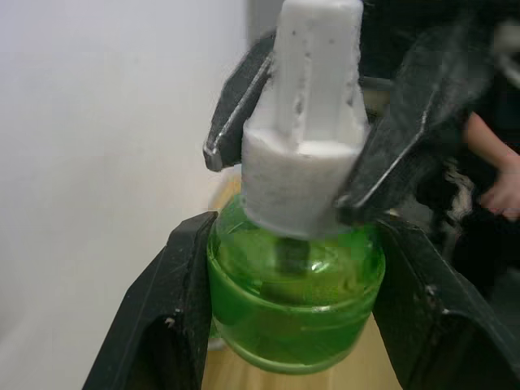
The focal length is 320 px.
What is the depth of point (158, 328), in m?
0.06
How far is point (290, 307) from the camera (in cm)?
6.4
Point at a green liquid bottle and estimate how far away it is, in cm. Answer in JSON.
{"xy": [293, 300], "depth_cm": 6.4}
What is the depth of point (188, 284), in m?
0.06
